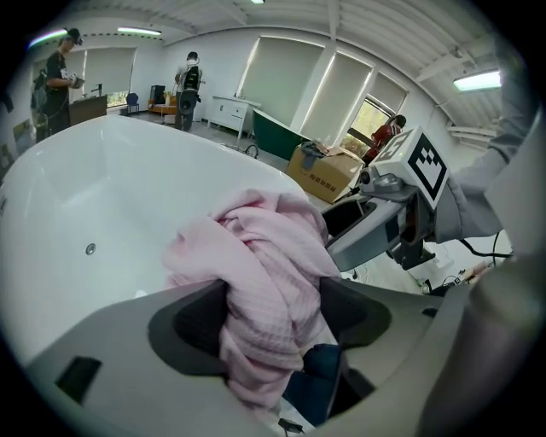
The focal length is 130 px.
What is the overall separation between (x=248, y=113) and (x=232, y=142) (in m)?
0.838

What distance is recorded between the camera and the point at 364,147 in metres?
2.336

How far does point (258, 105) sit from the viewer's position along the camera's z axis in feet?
7.474

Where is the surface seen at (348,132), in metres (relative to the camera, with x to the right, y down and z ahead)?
(1.625, -1.848, 2.249)

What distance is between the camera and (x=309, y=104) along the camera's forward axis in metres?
2.098

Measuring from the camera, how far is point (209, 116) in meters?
2.360

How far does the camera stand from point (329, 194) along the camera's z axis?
1.544 m

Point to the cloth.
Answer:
(264, 282)

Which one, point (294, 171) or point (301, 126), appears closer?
point (294, 171)

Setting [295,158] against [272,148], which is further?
[272,148]

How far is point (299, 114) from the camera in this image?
7.483 feet

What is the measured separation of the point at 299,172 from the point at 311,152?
0.980ft

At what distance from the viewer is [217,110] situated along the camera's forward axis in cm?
223.7

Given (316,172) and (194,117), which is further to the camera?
(194,117)

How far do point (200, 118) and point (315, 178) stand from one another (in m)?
3.713

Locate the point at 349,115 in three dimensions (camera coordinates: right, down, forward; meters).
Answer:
(1.548, -2.088, 1.979)

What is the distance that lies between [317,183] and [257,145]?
1570mm

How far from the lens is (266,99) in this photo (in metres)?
2.296
